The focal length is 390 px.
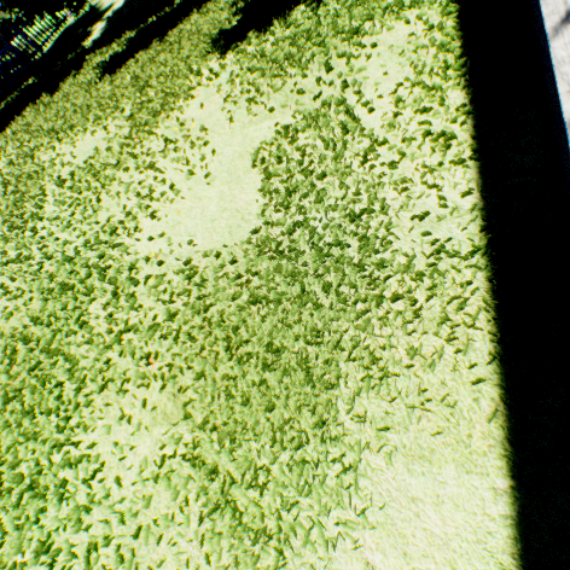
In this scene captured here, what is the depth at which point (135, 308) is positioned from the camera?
4990 mm

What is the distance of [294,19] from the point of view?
6.33 m

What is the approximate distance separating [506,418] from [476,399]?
210 mm

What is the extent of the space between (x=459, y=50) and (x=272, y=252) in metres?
3.10

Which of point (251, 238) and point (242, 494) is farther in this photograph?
point (251, 238)

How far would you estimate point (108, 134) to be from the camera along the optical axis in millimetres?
8004

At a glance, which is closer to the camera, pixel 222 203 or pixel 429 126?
pixel 429 126

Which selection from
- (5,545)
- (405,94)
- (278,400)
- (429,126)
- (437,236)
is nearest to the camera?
(437,236)

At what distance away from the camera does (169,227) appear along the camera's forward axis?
17.9ft

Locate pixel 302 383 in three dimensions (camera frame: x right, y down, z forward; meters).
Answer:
(0.16, 0.82, 3.38)

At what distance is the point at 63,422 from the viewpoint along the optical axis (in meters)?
4.88

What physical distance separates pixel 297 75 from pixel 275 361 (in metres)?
4.26

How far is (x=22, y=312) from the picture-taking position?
6.59 meters

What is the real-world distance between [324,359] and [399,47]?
13.1 feet

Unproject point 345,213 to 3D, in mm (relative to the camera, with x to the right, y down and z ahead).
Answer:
(619, -728, 3779)

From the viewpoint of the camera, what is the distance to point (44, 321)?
610cm

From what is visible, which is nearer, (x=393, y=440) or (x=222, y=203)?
(x=393, y=440)

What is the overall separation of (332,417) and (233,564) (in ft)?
4.39

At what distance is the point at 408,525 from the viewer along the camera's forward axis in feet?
8.67

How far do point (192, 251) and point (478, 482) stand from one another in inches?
151

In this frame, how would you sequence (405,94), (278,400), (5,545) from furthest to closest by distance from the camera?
(5,545) > (405,94) > (278,400)

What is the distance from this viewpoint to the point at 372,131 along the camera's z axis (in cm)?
413

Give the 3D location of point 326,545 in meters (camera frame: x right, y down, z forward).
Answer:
(0.30, 1.78, 2.84)
